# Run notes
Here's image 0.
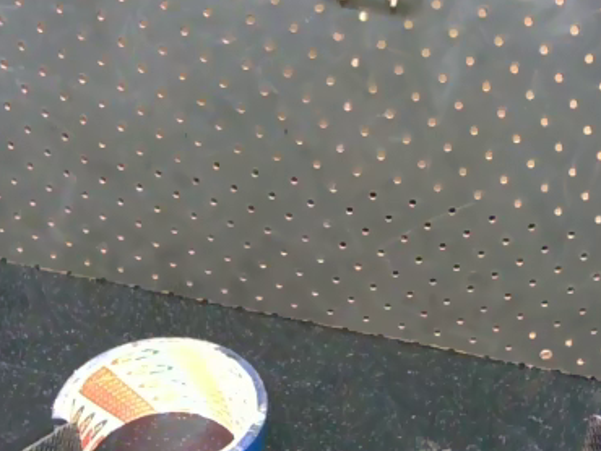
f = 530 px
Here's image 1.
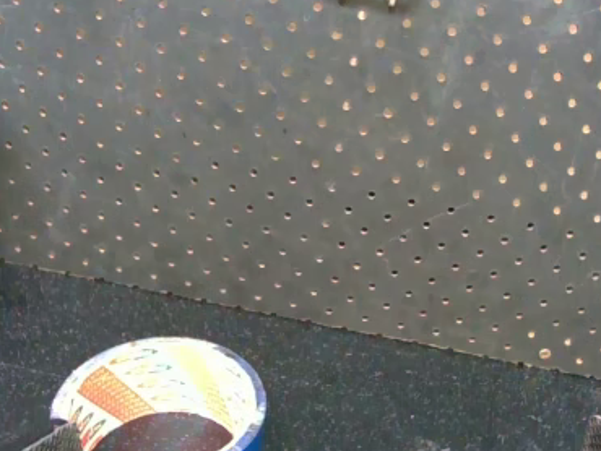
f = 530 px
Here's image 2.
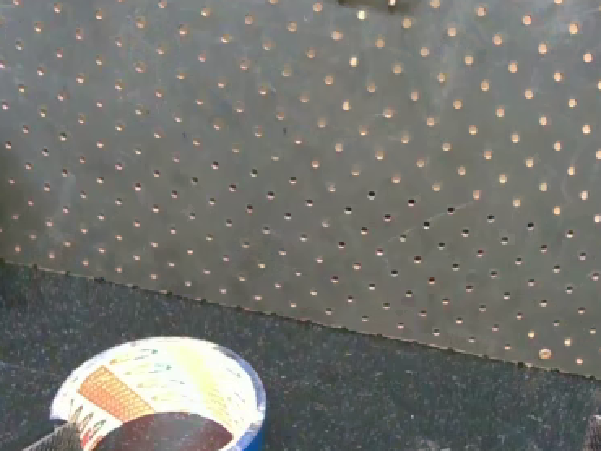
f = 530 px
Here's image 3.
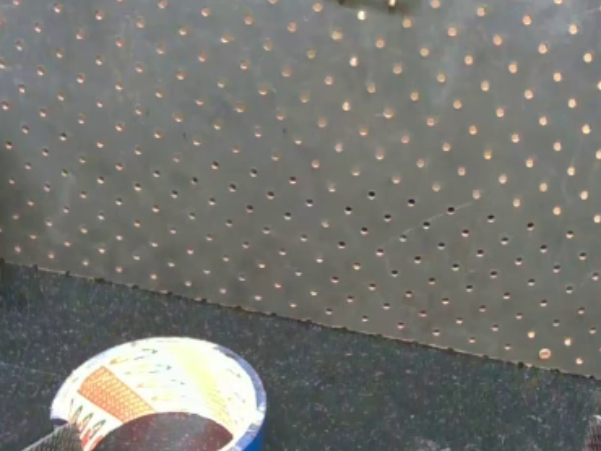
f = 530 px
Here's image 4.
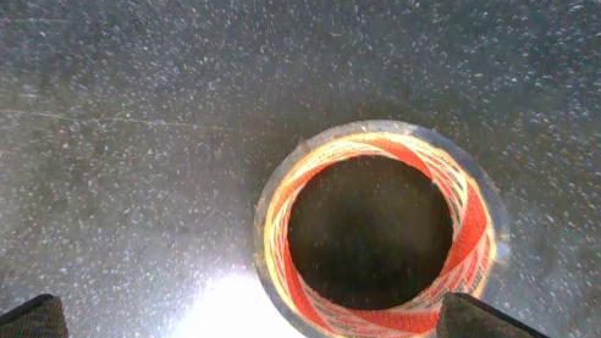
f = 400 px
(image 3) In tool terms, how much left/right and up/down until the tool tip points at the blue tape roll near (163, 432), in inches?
3.7 inches to the left, then 5.5 inches down

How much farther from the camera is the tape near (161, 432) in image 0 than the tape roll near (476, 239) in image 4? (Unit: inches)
5.4 inches

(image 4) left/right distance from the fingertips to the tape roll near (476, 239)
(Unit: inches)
3.3 inches to the right

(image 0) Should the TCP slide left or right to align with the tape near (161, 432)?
left

